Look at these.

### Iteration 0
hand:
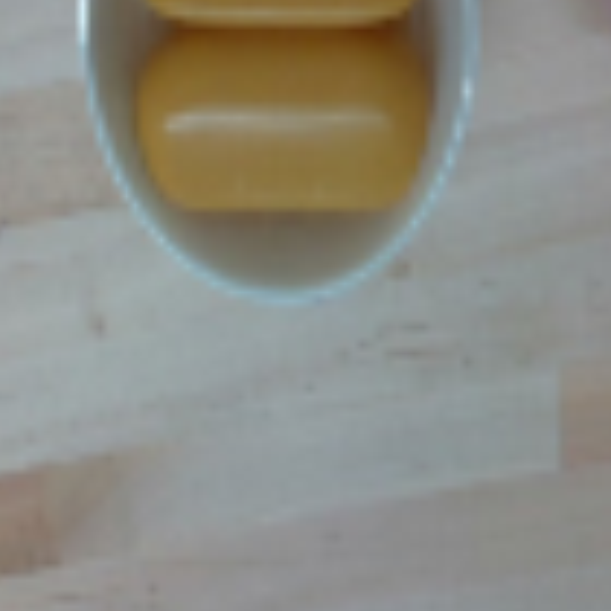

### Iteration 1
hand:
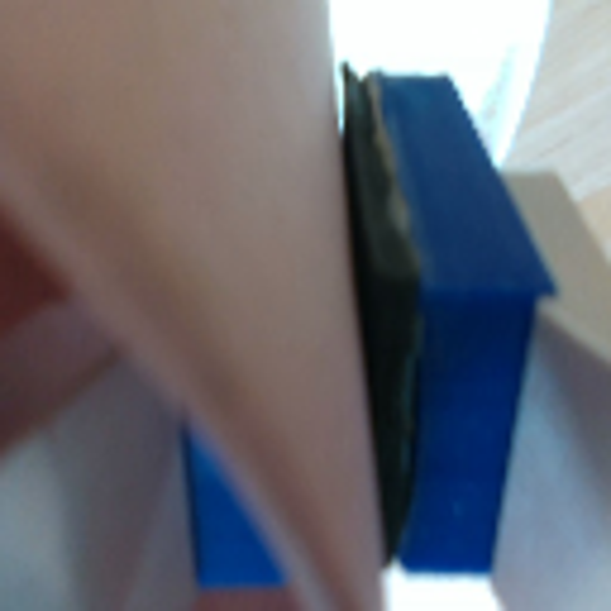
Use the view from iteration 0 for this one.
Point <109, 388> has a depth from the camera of 396 mm.
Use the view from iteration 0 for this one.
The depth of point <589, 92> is 349 mm.
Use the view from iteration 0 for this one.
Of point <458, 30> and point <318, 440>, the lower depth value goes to point <458, 30>.
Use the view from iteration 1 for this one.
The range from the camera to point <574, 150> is 243 mm.
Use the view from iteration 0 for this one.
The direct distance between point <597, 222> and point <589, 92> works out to 36 mm.
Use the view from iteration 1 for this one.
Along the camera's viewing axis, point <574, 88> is 232 mm out.
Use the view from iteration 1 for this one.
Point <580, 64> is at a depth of 228 mm.
